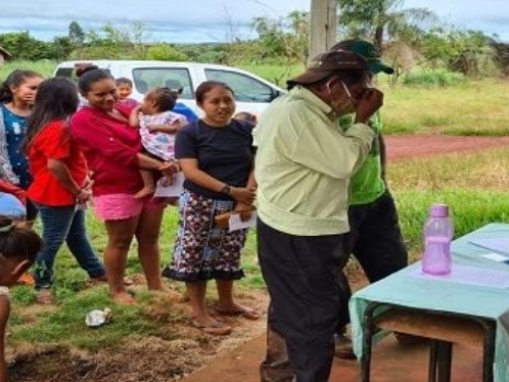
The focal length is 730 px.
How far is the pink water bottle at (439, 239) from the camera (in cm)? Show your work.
Opposite edges: (439, 203), (435, 275)
Actual size ≈ 30.6 cm
Size in the image = √((439 − 435)² + (275 − 203)²) = 72 px
Distance from the camera = focal length × actual size / size in the image = 730 × 30.6 / 72 = 310.2 cm
